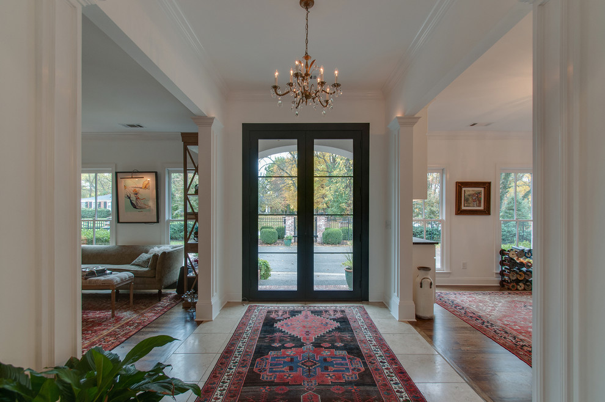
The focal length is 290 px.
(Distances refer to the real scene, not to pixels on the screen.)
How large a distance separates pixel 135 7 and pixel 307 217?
291 centimetres

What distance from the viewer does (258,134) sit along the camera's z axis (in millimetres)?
4145

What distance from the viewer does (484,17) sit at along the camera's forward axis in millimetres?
1789

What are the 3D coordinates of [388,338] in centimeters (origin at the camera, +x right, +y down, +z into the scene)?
(87, 139, 297)

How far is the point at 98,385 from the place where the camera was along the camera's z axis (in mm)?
1021

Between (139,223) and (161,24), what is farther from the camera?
(139,223)

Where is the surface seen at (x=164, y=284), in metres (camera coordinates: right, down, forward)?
(-2.16, 1.30, 4.60)

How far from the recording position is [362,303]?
4027 millimetres

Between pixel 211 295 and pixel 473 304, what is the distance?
141 inches

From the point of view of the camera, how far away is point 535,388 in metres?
1.33

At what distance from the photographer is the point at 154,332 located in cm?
316

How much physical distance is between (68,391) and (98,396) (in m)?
0.10

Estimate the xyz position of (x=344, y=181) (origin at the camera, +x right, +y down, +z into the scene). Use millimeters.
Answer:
(588, -279, 4137)

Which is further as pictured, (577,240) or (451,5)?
(451,5)

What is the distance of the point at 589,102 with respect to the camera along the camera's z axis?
43.4 inches

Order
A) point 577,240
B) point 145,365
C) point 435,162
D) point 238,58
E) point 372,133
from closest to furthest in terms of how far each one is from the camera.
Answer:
1. point 577,240
2. point 145,365
3. point 238,58
4. point 372,133
5. point 435,162

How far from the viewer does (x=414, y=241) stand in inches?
153

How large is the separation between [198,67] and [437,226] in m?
4.70

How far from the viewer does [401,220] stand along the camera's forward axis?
3.46m

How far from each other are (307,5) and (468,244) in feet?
16.1

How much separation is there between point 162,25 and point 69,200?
163cm

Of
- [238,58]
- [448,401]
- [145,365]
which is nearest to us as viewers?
[448,401]
